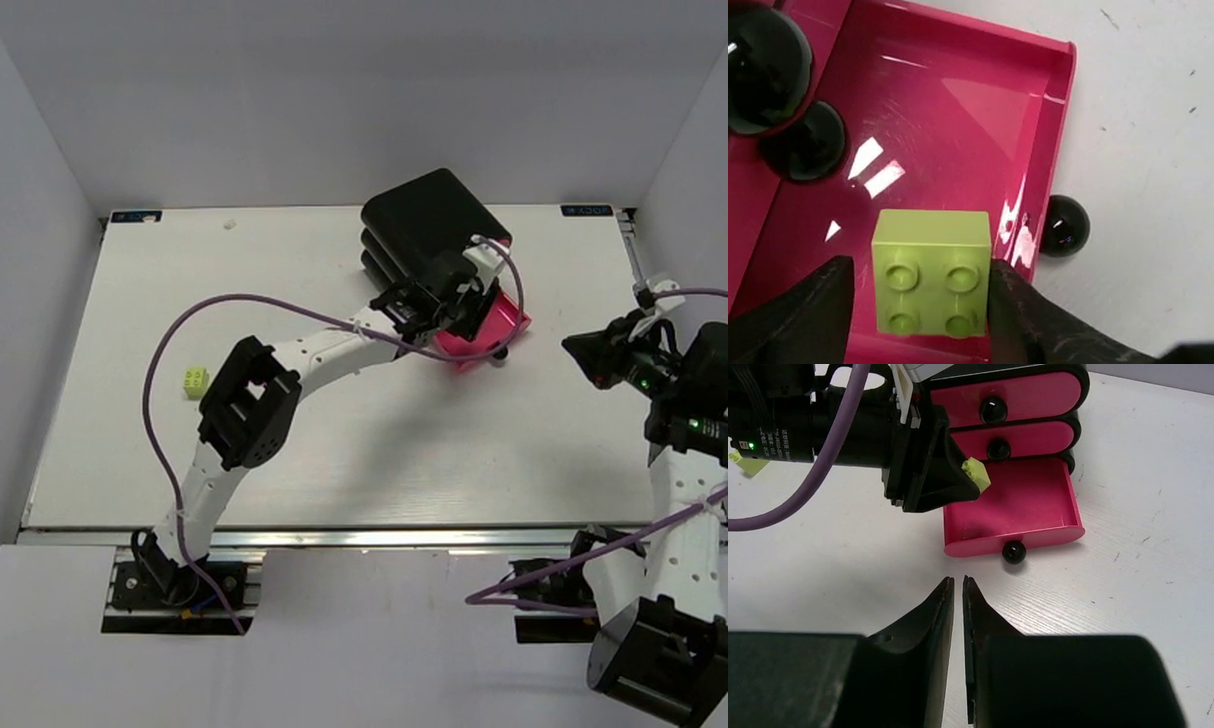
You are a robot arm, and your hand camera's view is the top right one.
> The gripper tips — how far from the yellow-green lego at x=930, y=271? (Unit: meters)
0.018 meters
